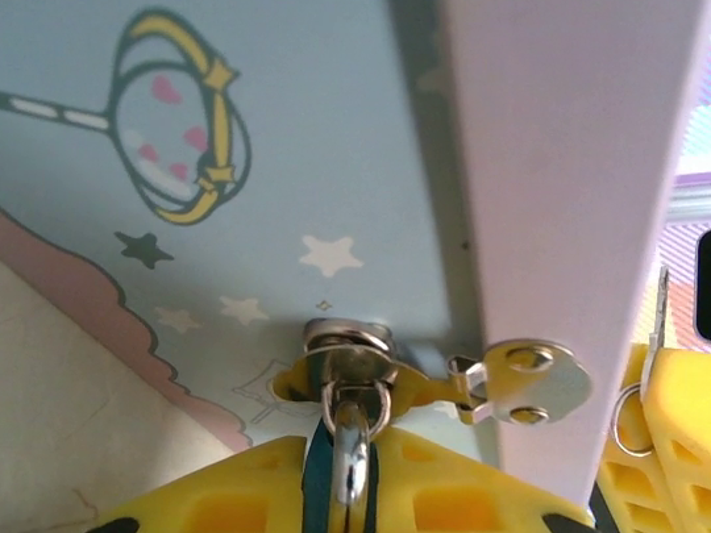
Operator: please estimate depth for the hasp at (518,377)
[A] 75 mm [B] 18 mm [C] 36 mm
Robot: A
Operator: Is the point at (283,319) or the point at (495,11) the nearer one?
[A] the point at (283,319) [B] the point at (495,11)
Robot: B
Operator: Depth reading at the padlock at (346,436)?
[A] 149 mm [B] 69 mm
Robot: B
Operator: Give the 3D distance separating the padlock at (346,436) and the point at (495,11).
[A] 220 mm [B] 107 mm [C] 451 mm [D] 52 mm
Robot: D
